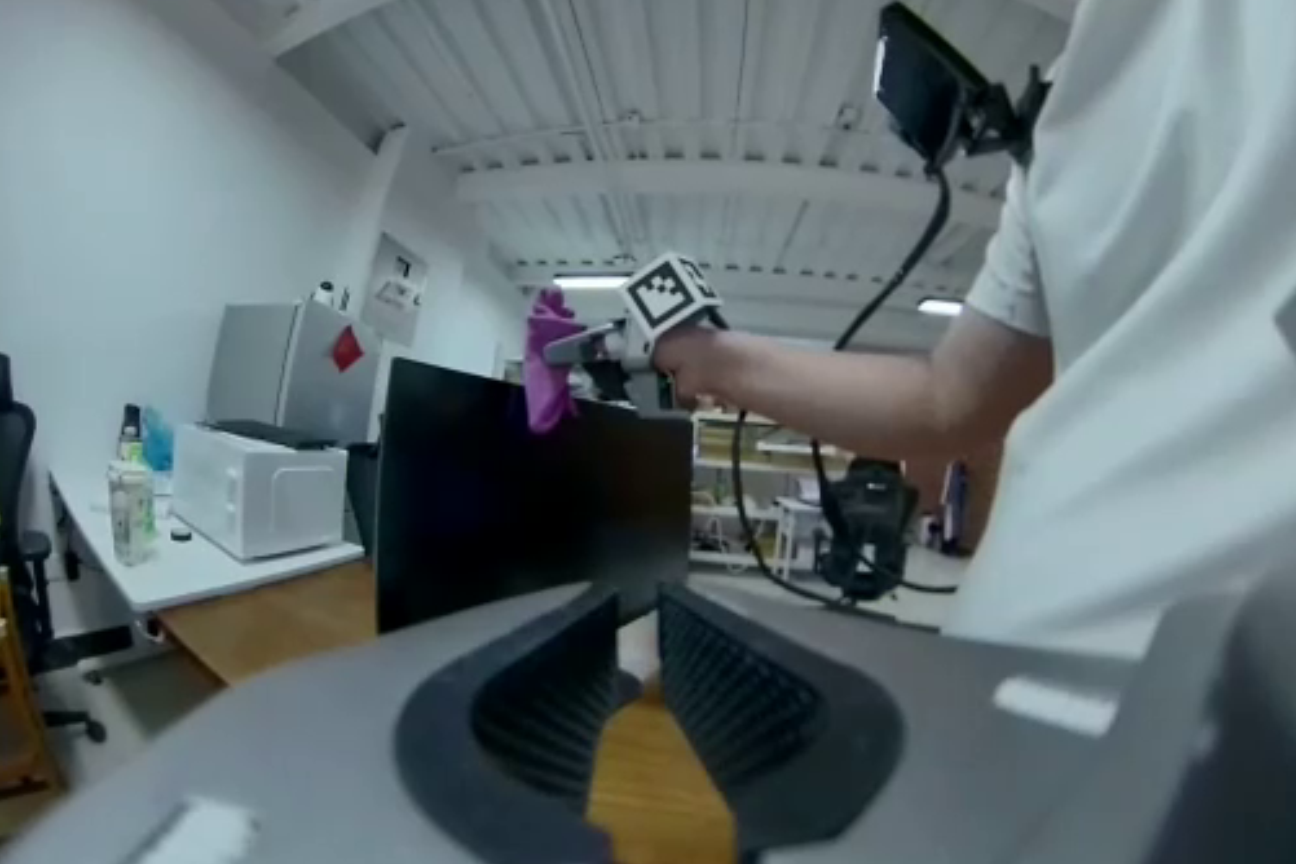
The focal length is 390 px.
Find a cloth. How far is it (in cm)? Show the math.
Location: (554, 322)
Opposite edges: (548, 434), (557, 292)
Span in the image = √((557 - 548)² + (434 - 292)²) = 142 px
Physical span ≈ 17.0 cm
Distance from the camera = focal length · physical span / span in the image = 390 · 17.0 / 142 = 46.7 cm
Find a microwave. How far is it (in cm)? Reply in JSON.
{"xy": [254, 497], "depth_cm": 62.4}
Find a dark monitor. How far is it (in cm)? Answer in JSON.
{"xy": [490, 510], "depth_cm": 38.2}
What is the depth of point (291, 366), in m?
1.125
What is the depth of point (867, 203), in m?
1.827
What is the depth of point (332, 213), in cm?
167.0
